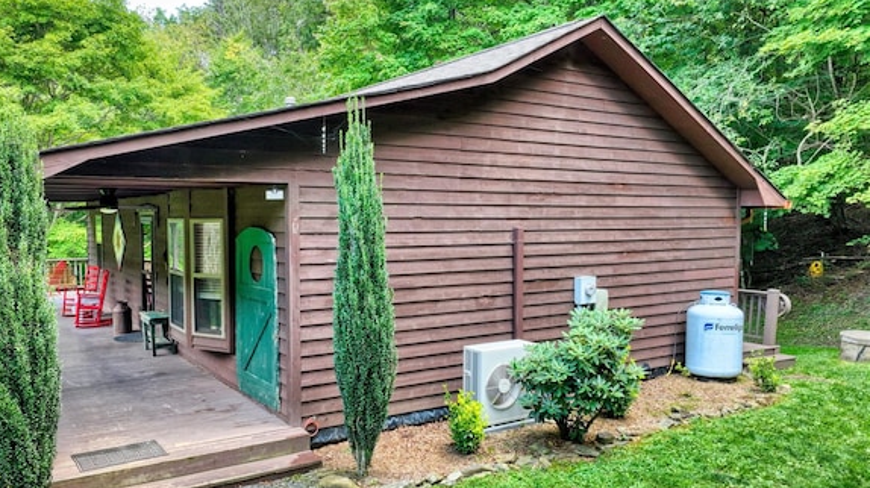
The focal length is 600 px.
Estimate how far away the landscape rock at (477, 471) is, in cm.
460.2
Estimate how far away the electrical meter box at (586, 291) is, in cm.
670.7
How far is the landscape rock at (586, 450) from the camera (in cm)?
505.1
